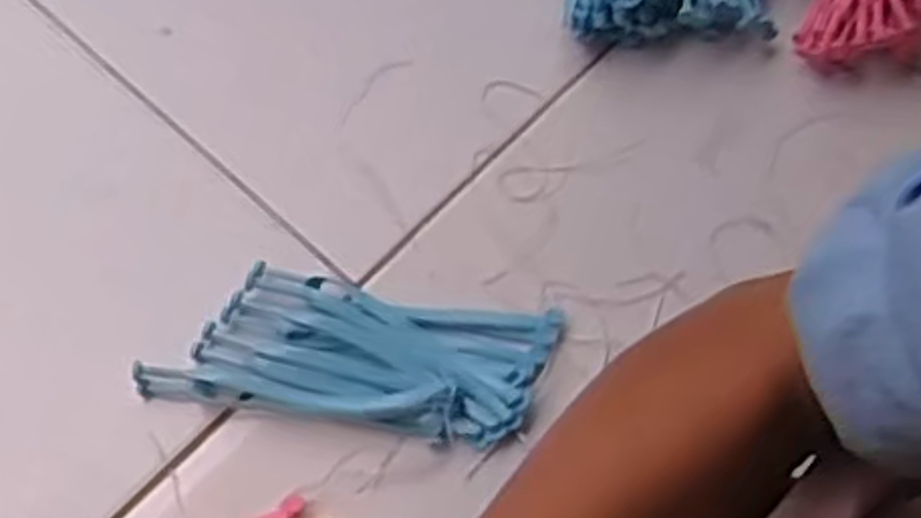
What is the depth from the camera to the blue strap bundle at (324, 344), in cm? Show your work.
Edges: (140, 363), (527, 423)
Actual size parallel to the image plane ≈ 24.8 cm
Size in the image = √((527 - 140)² + (423 - 363)²) = 392 px
Focal length ≈ 1180 px
Distance from the camera = focal length × actual size / size in the image = 1180 × 24.8 / 392 = 74.7 cm
